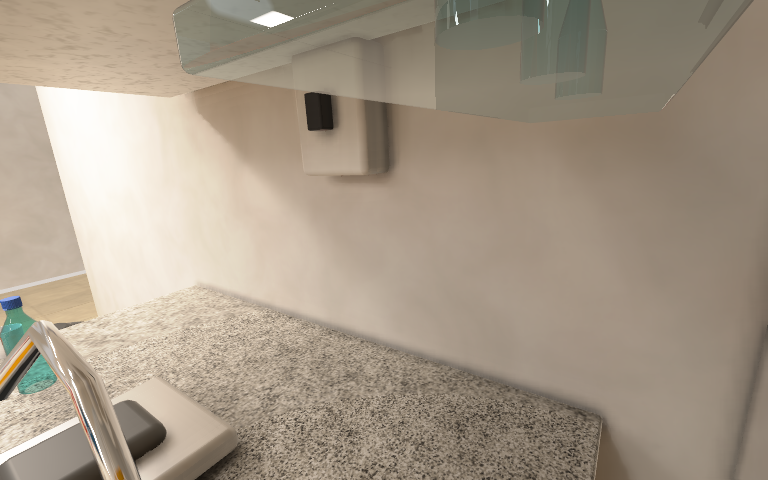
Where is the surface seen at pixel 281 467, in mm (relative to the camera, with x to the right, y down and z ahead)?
(-225, 500, 773)

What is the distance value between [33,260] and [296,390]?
21.112 feet

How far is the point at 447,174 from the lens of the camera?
96.2 centimetres

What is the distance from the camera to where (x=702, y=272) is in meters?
0.698

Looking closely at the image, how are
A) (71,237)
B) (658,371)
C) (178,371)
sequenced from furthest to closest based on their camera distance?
(71,237) → (178,371) → (658,371)

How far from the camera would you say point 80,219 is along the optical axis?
2.926 metres

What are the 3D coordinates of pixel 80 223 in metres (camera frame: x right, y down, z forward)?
(-2.548, -0.139, 2.950)

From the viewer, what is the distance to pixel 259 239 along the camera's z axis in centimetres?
153.4

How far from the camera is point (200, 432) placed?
79.2cm

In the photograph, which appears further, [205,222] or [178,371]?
[205,222]

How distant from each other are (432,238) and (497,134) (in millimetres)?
336

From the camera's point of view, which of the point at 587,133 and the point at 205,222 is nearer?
the point at 587,133

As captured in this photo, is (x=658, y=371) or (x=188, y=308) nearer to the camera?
(x=658, y=371)

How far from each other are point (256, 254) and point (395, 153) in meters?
0.867

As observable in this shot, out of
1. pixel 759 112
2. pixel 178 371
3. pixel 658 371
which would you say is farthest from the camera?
pixel 178 371

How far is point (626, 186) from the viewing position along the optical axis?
738mm

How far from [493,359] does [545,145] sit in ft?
1.964

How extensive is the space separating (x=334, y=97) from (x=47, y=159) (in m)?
6.482

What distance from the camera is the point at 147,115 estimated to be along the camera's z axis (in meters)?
1.858

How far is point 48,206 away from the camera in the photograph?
526.0 cm

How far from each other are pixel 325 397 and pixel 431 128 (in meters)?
0.804

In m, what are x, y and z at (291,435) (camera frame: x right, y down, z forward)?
(-0.226, 0.479, 0.860)

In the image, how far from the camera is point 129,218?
2.318 m
